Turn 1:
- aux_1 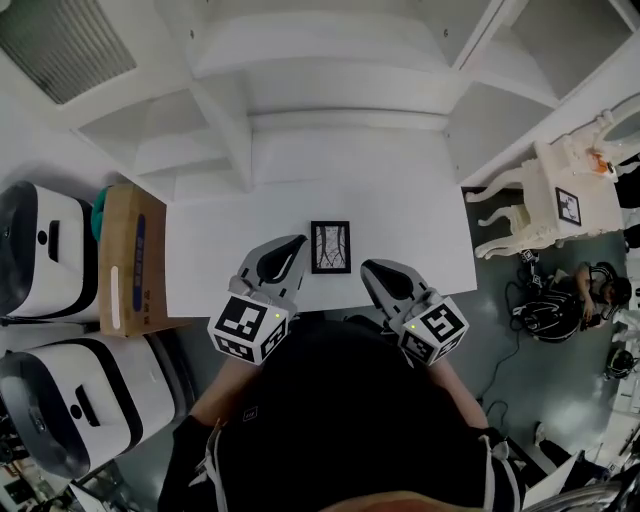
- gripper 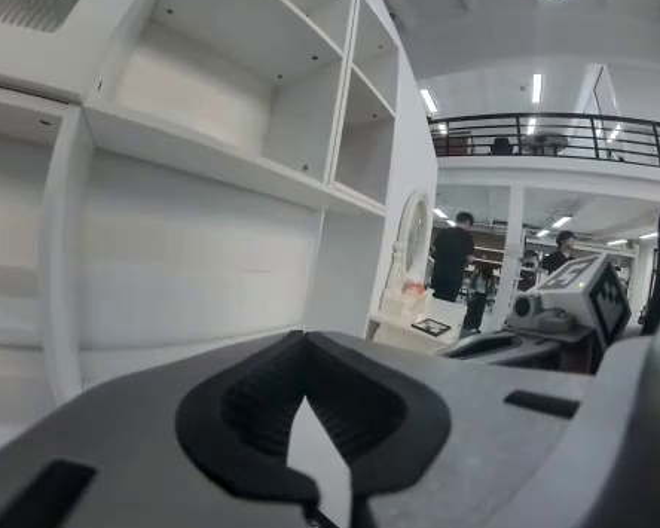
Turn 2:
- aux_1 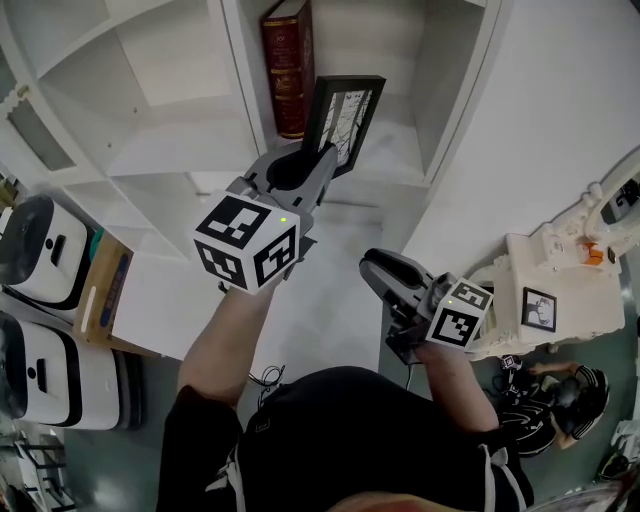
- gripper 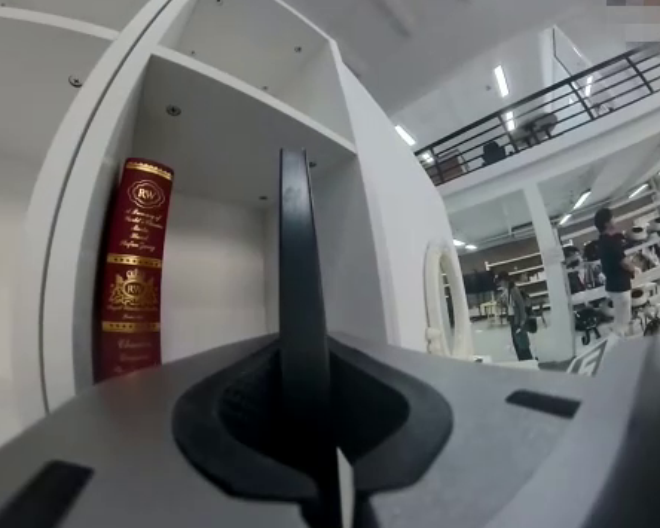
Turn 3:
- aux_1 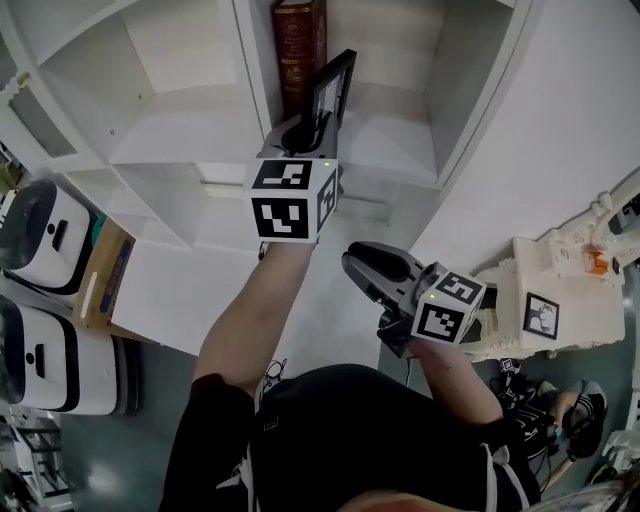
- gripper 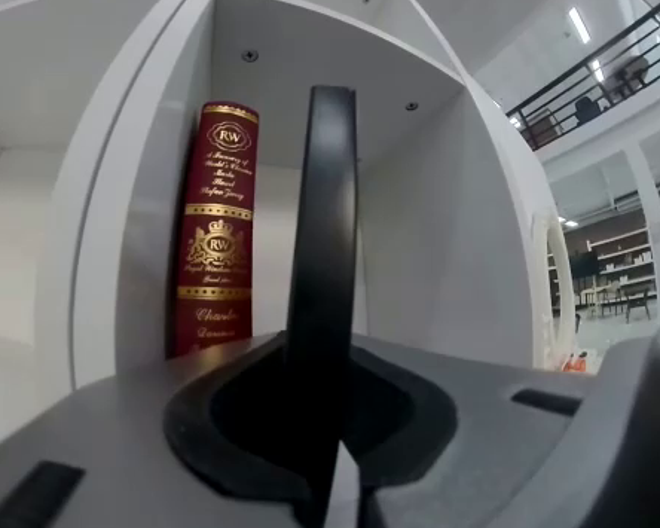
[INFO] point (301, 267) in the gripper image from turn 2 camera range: 9.8 cm
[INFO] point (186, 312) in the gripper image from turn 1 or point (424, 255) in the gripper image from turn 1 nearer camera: point (186, 312) in the gripper image from turn 1
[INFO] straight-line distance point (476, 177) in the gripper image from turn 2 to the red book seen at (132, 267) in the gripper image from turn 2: 392.9 cm
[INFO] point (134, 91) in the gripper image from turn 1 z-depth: 26.5 cm
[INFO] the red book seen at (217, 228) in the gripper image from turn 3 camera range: 11.7 cm
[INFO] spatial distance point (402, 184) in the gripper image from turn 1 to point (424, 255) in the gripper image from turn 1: 86.3 cm
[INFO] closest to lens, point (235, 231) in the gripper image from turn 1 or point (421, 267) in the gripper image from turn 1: point (235, 231) in the gripper image from turn 1
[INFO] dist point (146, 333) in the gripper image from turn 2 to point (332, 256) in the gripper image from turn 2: 22.8 cm
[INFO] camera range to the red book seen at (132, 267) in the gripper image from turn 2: 12.8 cm
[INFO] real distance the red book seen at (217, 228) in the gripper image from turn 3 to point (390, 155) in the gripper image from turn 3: 28.2 cm
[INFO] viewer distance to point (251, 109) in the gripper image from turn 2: 17.8 cm
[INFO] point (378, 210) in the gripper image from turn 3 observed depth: 34.3 cm
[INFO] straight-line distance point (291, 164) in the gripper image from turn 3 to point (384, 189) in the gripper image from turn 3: 15.0 cm
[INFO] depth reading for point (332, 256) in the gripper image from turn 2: 30.4 cm
